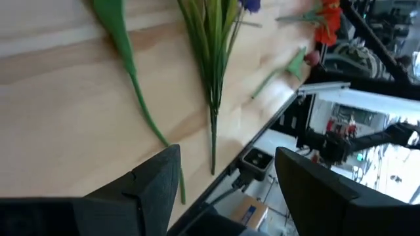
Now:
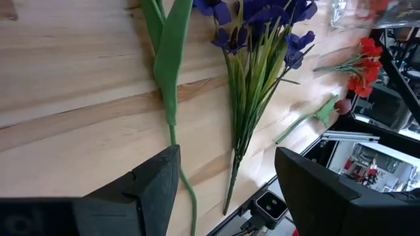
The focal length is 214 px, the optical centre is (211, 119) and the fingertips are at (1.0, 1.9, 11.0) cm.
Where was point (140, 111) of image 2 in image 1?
[93, 60]
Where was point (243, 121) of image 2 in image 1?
[211, 71]
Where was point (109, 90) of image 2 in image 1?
[49, 34]
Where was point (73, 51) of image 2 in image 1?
out of view
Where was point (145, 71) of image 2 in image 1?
[87, 12]
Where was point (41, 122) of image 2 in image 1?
out of view
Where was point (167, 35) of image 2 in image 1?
out of view
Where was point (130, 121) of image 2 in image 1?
[85, 73]
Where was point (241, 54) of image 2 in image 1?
out of view
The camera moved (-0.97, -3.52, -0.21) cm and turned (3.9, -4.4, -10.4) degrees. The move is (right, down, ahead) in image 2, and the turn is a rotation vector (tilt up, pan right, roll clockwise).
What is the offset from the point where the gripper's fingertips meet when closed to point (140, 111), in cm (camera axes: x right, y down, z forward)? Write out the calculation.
Match in image 1: (93, 60)
Lens distortion: small
Corrected for the turn = (93, 60) rotated by (-3.9, 4.4, 10.4) degrees = (126, 59)
Disparity in y = 59 - 111 = -52 px
Pixels from centre = 59 - 119 = -60 px
Depth = (focal length × move down - pixels from centre × move ahead) / disparity = (214 × (-3.52) - (-60) × (-0.21)) / (-52) = (-753.28 - 12.6) / (-52) = -765.88 / (-52) = 14.7 cm
Right of the camera = (x - centre x) × depth / focal length = (140 - 211) × 14.7 / 214 = -4.9 cm
Down from the camera = (y - centre y) × depth / focal length = (111 - 119) × 14.7 / 214 = -0.5 cm
Offset = (right, down, depth) - fingertips = (-4.9, -0.5, 14.7) - (1.0, 1.9, 11.0) = (-5.9, -2.4, 3.7) cm
Between the fingers? no
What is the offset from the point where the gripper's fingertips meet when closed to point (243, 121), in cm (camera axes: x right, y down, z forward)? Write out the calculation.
Match in image 1: (211, 71)
Lens distortion: small
Corrected for the turn = (211, 71) rotated by (-3.9, 4.4, 10.4) degrees = (235, 88)
Disparity in y = 88 - 121 = -33 px
Pixels from centre = 88 - 119 = -31 px
Depth = (focal length × move down - pixels from centre × move ahead) / disparity = (214 × (-3.52) - (-31) × (-0.21)) / (-33) = (-753.28 - 6.51) / (-33) = -759.79 / (-33) = 23.0 cm
Right of the camera = (x - centre x) × depth / focal length = (243 - 211) × 23.0 / 214 = 3.4 cm
Down from the camera = (y - centre y) × depth / focal length = (121 - 119) × 23.0 / 214 = 0.2 cm
Offset = (right, down, depth) - fingertips = (3.4, 0.2, 23.0) - (1.0, 1.9, 11.0) = (2.4, -1.7, 12.0) cm
Between the fingers? no
